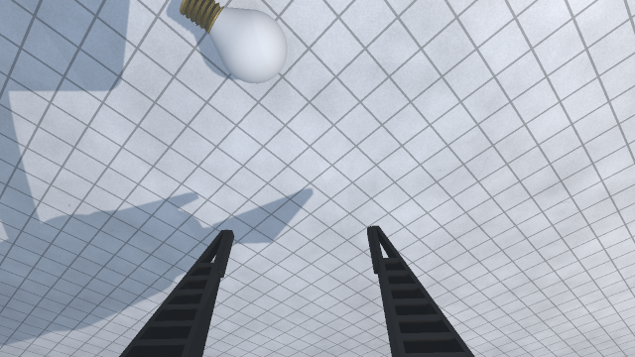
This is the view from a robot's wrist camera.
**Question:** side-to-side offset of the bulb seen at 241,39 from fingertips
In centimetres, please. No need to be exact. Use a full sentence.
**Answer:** To be in line with the bulb seen at 241,39, the fingertips should slide 2 cm left.

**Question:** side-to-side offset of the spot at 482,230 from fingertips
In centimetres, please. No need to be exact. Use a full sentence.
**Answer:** To be in line with the spot at 482,230, the fingertips should slide 12 cm right.

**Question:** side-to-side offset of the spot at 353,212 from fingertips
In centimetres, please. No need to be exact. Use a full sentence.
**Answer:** To be in line with the spot at 353,212, the fingertips should slide 3 cm right.

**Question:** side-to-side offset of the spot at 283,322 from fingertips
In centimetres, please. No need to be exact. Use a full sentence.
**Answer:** To be in line with the spot at 283,322, the fingertips should slide 2 cm left.

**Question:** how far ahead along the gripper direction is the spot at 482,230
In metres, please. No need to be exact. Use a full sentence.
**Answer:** Depth-wise, along the approach, the spot at 482,230 lies in front of the fingers by 0.05 m.

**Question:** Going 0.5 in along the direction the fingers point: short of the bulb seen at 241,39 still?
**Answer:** yes

